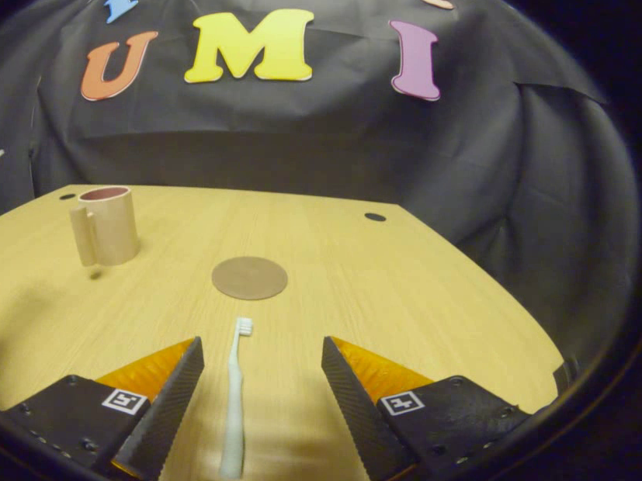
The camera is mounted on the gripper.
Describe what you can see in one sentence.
My two gripper fingers are over a light wooden table holding a toothbrush, a round brown disc and a pinkish-beige mug, with colourful letters on a black cloth behind it.
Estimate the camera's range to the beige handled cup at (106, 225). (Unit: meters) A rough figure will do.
0.22 m
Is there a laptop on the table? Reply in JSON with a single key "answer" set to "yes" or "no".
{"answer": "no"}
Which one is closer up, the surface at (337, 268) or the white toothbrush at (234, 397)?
The white toothbrush at (234, 397)
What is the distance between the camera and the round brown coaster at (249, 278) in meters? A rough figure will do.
0.29 m
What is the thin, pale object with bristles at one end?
A toothbrush
